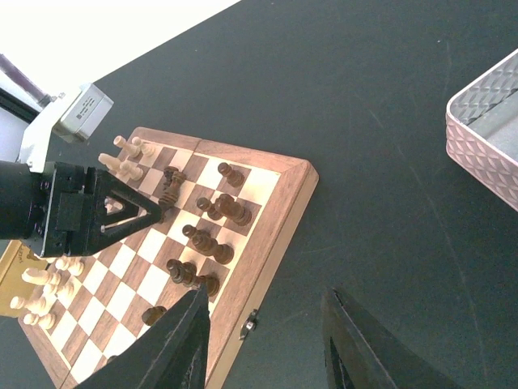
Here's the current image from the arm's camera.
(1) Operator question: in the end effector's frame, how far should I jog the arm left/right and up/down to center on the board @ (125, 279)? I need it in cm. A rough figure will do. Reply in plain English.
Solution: The in-plane displacement from the gripper axis to the board @ (125, 279) amounts to 14 cm to the left and 15 cm down.
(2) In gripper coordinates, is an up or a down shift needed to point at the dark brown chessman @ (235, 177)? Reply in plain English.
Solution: For pointing at the dark brown chessman @ (235, 177), the required vertical shift in the end effector's frame is down.
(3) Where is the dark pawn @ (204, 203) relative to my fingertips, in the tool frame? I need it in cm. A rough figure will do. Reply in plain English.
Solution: The hand-frame displacement from the fingertips to the dark pawn @ (204, 203) is 5 cm to the left, 6 cm down and 18 cm forward.
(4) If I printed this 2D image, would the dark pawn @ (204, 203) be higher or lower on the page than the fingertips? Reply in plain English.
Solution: In the 2D image, the dark pawn @ (204, 203) appears higher than the fingertips.
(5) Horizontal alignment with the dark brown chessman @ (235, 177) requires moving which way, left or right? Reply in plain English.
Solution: The answer is left.
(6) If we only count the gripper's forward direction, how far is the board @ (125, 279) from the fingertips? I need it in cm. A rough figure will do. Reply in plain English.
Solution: Around 18 cm to go.
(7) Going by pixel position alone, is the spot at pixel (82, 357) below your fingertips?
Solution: Yes.
